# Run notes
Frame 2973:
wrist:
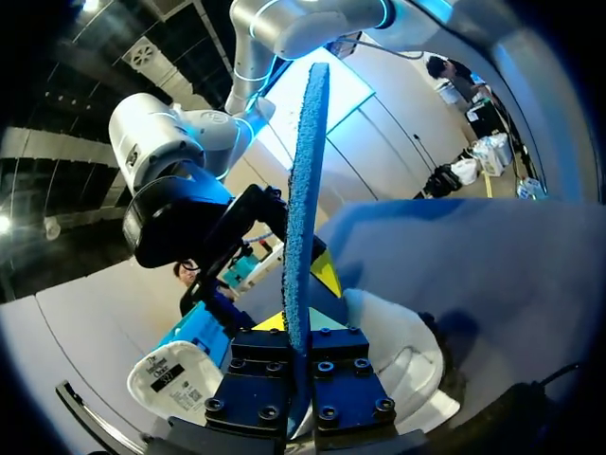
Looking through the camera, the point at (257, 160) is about 2040 millimeters away.
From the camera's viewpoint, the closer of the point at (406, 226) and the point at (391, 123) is the point at (406, 226).
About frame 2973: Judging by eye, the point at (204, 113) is 250 millimeters from the camera.
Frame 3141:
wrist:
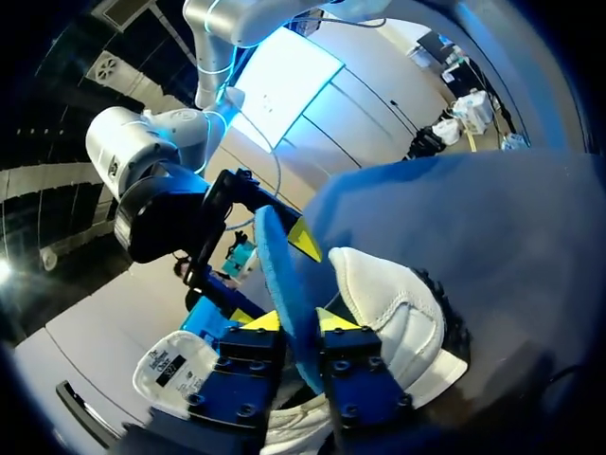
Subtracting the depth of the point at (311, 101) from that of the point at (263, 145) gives 352 millimeters.
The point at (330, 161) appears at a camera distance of 2019 millimeters.
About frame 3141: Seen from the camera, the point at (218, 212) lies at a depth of 165 millimeters.
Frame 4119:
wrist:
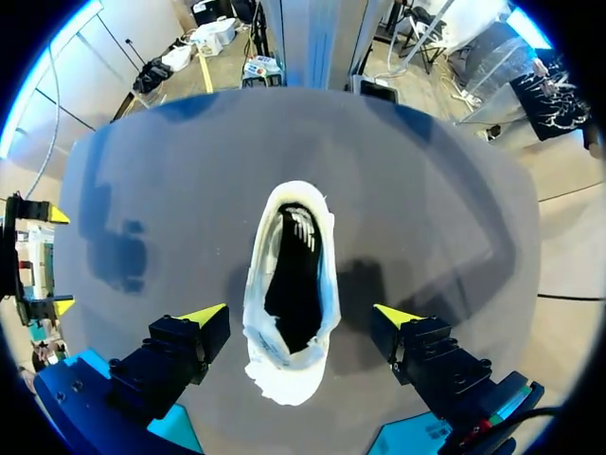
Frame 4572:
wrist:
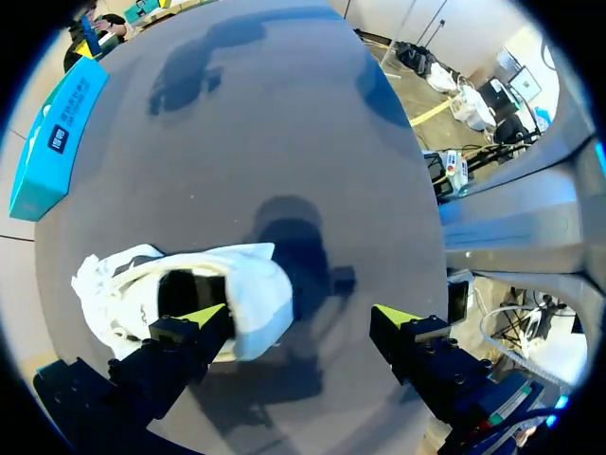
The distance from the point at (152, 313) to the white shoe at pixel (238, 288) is 69 millimeters.
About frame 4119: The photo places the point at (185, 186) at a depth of 282 millimeters.
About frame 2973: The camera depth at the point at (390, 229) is 406 millimeters.
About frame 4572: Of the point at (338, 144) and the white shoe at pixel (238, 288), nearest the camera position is the white shoe at pixel (238, 288).
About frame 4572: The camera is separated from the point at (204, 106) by 215 millimeters.
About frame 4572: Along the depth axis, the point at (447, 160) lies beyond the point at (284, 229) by 490 millimeters.
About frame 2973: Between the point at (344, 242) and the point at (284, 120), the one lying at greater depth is the point at (284, 120).
